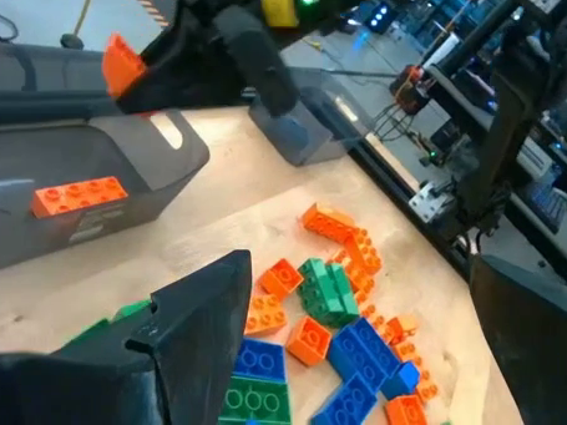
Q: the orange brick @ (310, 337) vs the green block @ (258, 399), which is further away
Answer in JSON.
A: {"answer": "orange brick"}
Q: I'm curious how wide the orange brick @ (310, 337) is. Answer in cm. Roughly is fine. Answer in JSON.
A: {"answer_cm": 4}
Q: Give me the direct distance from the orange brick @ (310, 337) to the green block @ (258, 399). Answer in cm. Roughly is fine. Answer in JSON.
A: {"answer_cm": 9}
